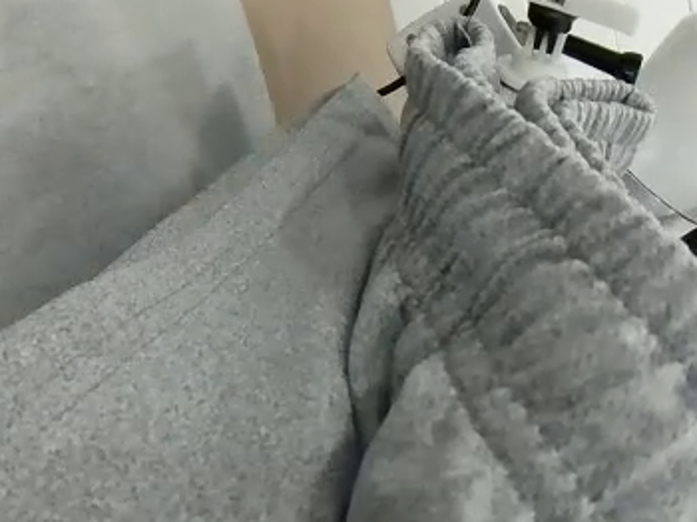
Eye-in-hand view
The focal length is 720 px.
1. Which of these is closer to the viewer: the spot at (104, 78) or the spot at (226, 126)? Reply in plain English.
The spot at (104, 78) is closest.
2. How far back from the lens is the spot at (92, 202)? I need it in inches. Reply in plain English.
That's 8.4 inches.
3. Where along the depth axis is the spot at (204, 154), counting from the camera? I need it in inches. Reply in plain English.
It's 11.3 inches away.
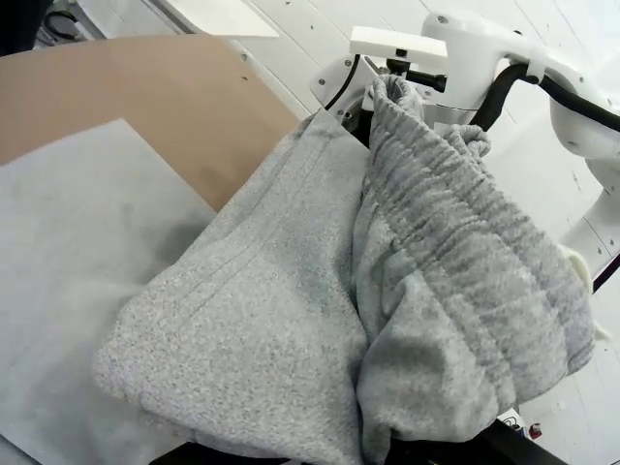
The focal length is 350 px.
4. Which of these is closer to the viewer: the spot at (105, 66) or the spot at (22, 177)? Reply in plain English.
The spot at (22, 177) is closest.
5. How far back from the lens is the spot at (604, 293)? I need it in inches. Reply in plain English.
That's 49.4 inches.
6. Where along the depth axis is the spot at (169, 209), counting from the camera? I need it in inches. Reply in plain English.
It's 12.4 inches away.
